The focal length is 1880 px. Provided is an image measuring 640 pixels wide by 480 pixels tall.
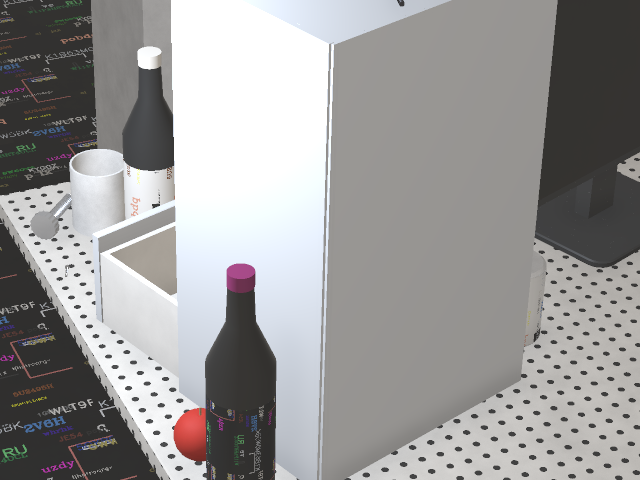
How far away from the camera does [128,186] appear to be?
96.32 inches

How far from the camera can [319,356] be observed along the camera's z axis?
2.015m

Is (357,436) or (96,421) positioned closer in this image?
(357,436)

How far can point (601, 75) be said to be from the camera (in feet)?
8.101

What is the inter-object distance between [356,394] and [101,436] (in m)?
1.393

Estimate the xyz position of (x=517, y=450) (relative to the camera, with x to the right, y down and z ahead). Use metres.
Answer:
(0.229, 0.244, 2.185)

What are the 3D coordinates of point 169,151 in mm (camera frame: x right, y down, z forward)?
(-193, -113, 2413)

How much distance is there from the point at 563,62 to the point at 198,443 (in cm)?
69.3

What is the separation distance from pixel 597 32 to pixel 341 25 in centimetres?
66.1

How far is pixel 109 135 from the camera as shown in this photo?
13.144 feet

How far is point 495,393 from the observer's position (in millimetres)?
2275

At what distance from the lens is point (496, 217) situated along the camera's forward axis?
2.124 metres

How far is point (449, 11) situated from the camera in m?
1.917

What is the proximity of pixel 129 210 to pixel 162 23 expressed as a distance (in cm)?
125.0

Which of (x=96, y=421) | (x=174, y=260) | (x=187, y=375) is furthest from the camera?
(x=96, y=421)

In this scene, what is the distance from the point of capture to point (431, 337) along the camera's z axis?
2.134m
